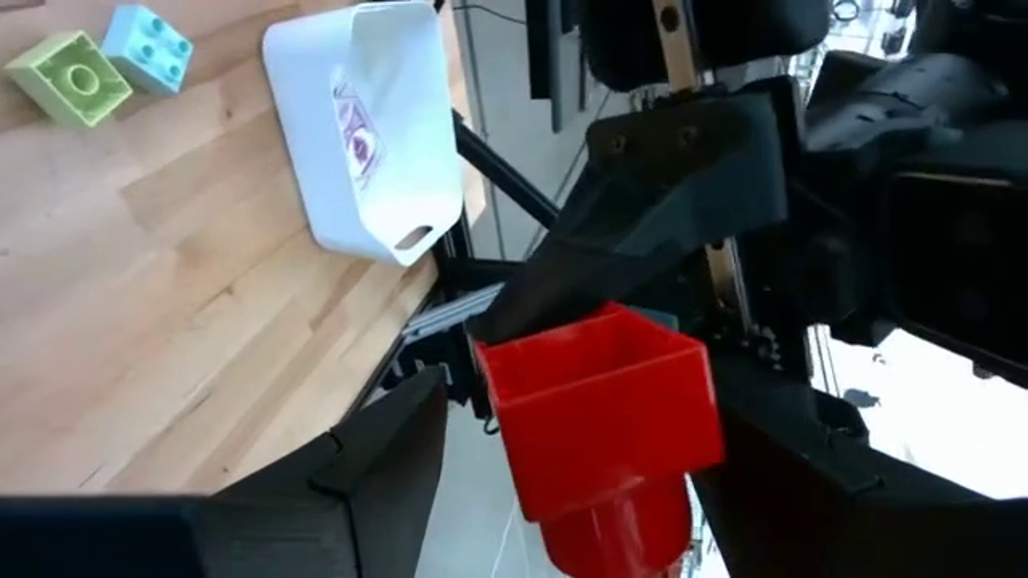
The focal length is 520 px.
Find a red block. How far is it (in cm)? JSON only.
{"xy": [601, 390], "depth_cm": 7.8}
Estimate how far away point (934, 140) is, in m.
0.127
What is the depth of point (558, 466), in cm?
7.8
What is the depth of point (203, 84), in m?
0.327
